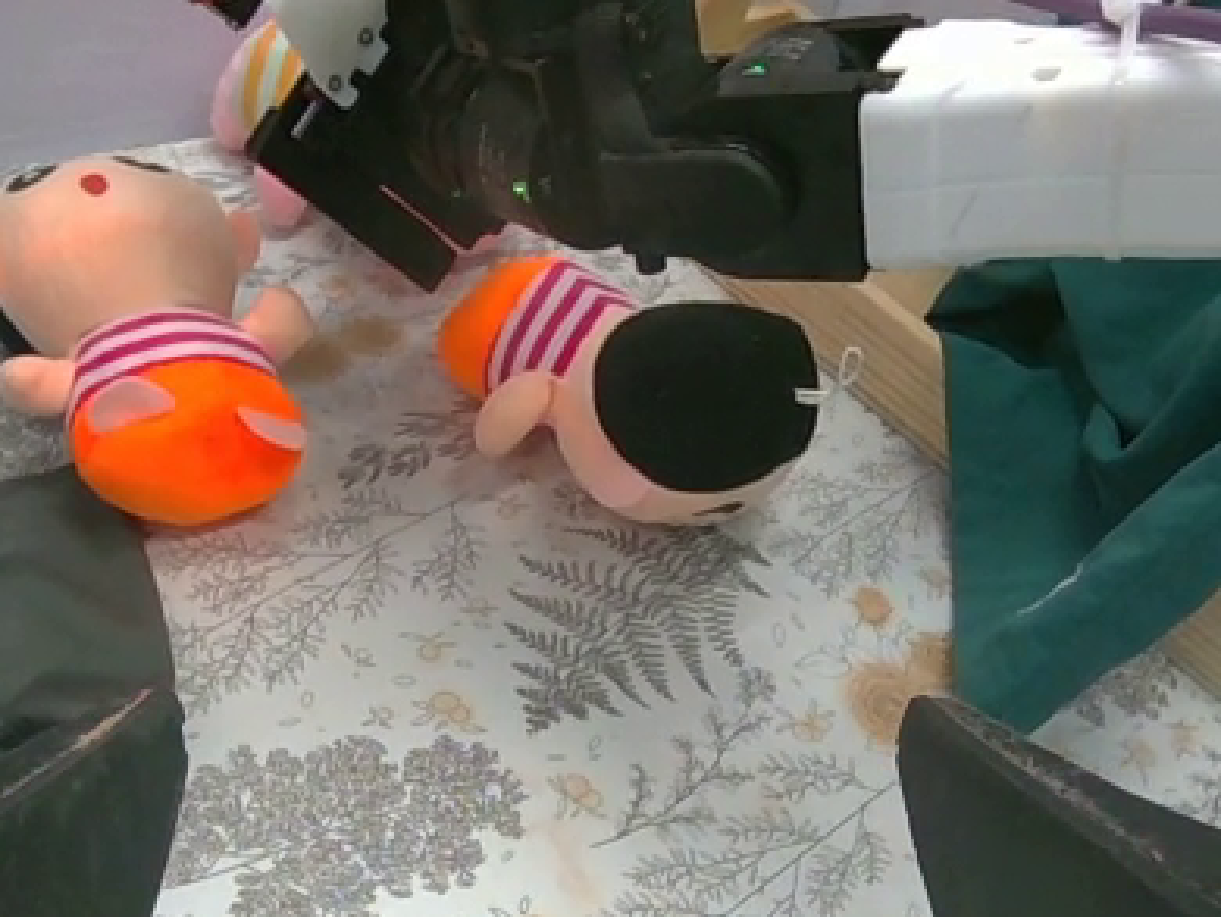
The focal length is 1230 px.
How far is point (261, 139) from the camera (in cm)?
45.5
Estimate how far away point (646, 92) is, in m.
0.36
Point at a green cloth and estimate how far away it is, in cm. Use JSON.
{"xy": [1172, 392], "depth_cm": 52.6}
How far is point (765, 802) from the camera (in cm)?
48.2
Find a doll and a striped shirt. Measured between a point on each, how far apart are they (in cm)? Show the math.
Doll: at (108, 264), depth ≈ 46.6 cm
Striped shirt: at (565, 305), depth ≈ 53.4 cm
Gap across the image ≈ 17.5 cm
Depth gap = 53.4 − 46.6 = 6.8 cm
Distance = √(gap across the image² + depth gap²) = √(17.5² + 6.8²) = 18.8 cm
